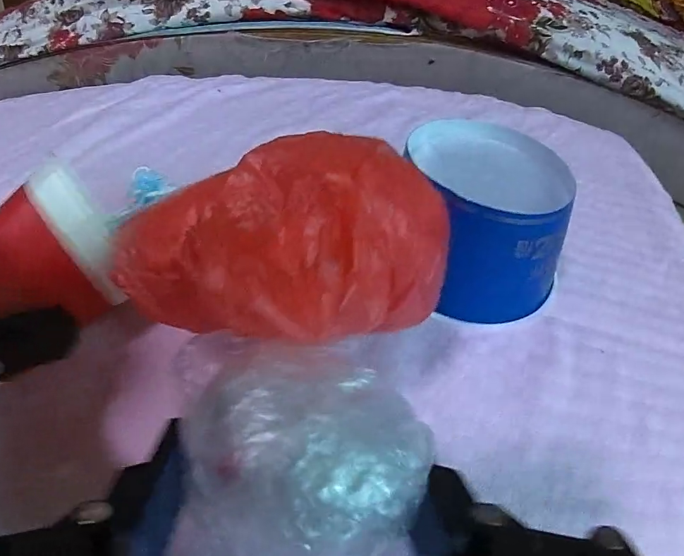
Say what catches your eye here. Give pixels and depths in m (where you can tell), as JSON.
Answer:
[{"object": "blue round tub", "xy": [501, 262], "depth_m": 0.145}, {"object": "crumpled clear plastic bag", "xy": [312, 450]}, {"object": "balled red plastic bag", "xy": [290, 246], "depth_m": 0.097}, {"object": "cup", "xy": [29, 262], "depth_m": 0.116}]

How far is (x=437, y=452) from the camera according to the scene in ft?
0.42

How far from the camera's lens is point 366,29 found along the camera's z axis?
0.36 m

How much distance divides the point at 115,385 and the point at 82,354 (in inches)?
0.95

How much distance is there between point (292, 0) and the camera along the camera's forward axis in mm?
355

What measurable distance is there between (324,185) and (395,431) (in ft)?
0.19

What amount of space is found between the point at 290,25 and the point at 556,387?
37.8 centimetres

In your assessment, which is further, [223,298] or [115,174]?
[115,174]

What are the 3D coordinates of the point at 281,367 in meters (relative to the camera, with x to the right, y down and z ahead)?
(-0.013, 0.020, 0.093)

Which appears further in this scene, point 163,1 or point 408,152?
point 163,1

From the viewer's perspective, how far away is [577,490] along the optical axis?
11.7cm

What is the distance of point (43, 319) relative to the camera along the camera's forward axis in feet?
0.39

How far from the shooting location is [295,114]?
29.0 cm

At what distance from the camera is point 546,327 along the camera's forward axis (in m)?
0.16

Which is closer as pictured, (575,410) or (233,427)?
(233,427)

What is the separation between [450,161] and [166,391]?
135mm

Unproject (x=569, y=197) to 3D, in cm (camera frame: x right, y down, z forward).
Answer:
(8.4, -3.0, 14.2)

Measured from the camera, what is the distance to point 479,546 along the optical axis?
68mm
